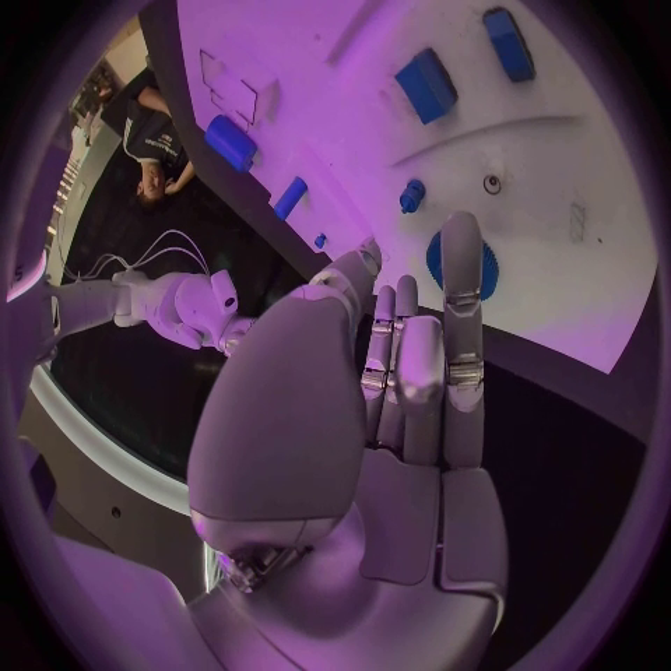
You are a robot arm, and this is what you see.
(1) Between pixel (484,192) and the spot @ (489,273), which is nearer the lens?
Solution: pixel (484,192)
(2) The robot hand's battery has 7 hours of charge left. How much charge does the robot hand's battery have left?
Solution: 7 hours
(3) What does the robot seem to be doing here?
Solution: Reaching for blue parts on a table
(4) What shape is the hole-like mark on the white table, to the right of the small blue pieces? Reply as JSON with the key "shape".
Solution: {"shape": "round"}
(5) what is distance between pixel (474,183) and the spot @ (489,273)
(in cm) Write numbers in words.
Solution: six centimetres
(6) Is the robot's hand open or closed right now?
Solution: Open, fingers extended
